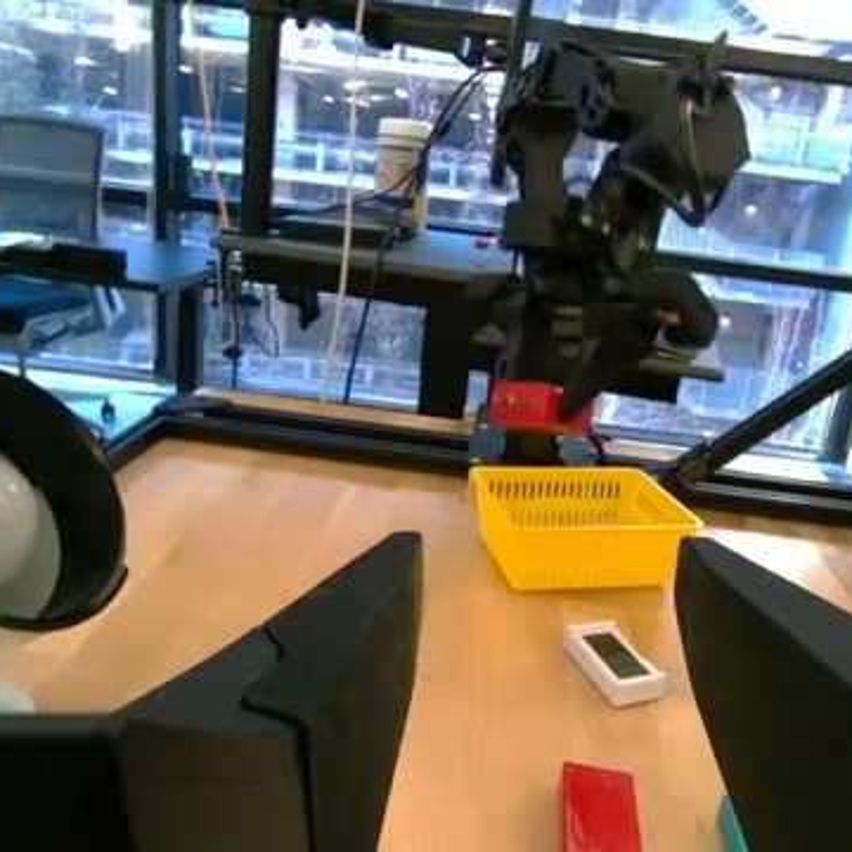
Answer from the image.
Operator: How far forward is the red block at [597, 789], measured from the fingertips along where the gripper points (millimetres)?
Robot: Roughly 182 mm
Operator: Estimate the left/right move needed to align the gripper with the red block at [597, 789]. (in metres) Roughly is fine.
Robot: Right 0.05 m
